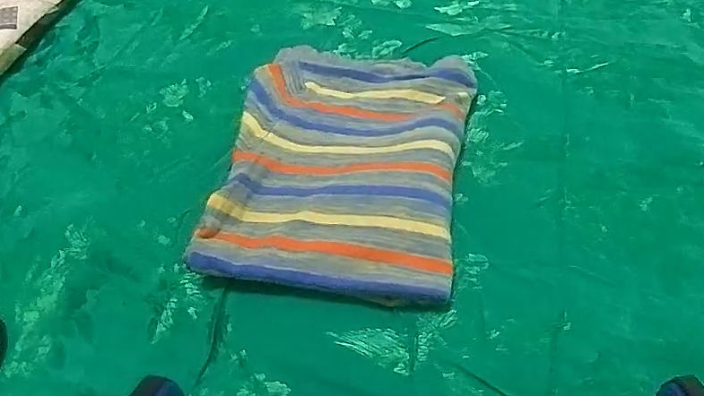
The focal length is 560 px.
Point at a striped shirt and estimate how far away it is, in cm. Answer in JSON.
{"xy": [342, 189], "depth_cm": 44.0}
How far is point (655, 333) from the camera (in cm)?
40.3
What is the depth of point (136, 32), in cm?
60.6
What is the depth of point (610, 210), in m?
0.476
